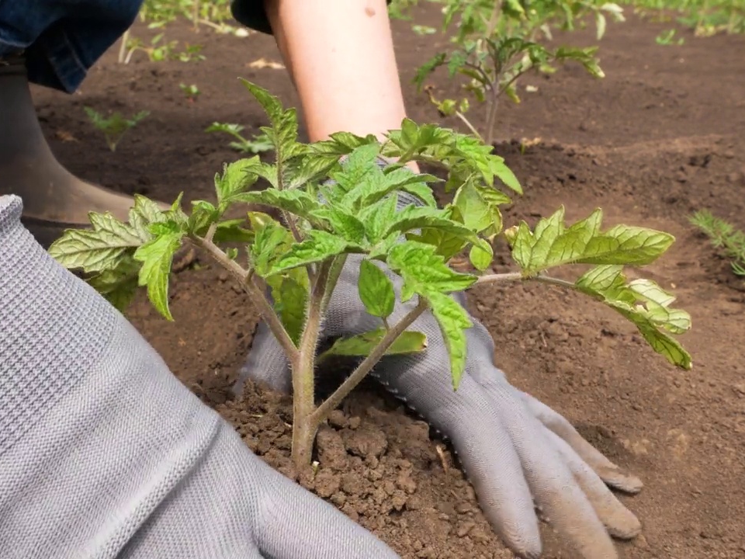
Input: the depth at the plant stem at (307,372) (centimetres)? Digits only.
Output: 44.6
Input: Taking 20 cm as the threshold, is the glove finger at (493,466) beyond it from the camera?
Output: Yes.
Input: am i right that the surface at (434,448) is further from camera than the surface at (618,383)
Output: No.
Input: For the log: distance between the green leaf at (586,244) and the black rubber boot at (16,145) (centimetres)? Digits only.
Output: 53.7
